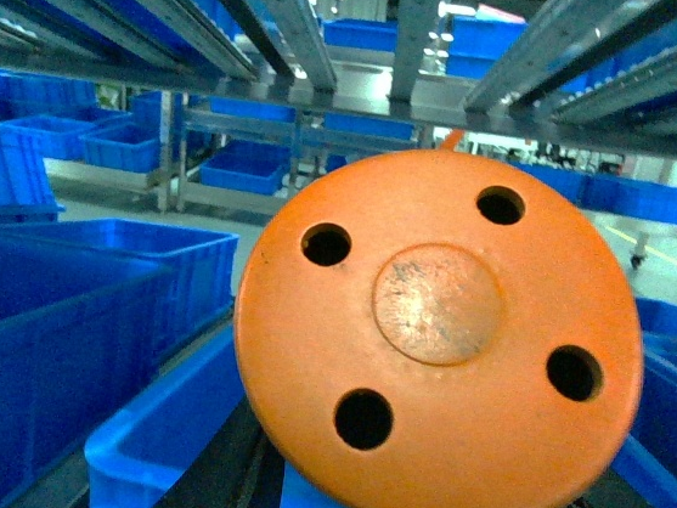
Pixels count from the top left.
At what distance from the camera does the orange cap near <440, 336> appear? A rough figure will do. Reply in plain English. It's about 63 millimeters away.
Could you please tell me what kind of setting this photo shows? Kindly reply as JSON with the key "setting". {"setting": "an indoor storage area resembling a warehouse or workshop"}
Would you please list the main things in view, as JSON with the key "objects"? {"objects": ["round orange object with holes", "blue plastic bins", "metal shelving"]}
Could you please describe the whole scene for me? A round orange object with four dark holes and a worn raised centre fills much of the foreground. Behind it are many blue plastic bins, some of them on metal shelving. The space looks like a warehouse or workshop, and the background is slightly blurry.
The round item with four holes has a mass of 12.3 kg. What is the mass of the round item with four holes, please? 12.3 kg
